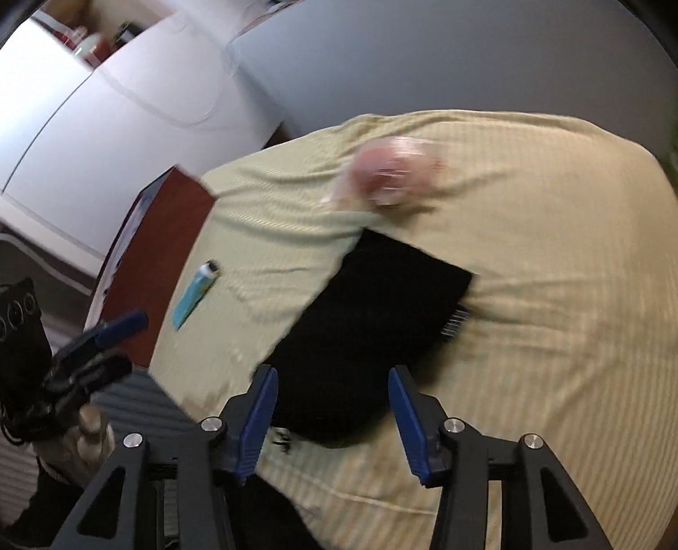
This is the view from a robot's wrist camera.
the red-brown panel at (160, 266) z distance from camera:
0.36 m
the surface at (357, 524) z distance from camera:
0.13 m
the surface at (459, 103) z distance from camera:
0.53 m
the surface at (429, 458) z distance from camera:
0.06 m
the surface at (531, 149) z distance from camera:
0.20 m
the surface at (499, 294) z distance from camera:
0.16 m
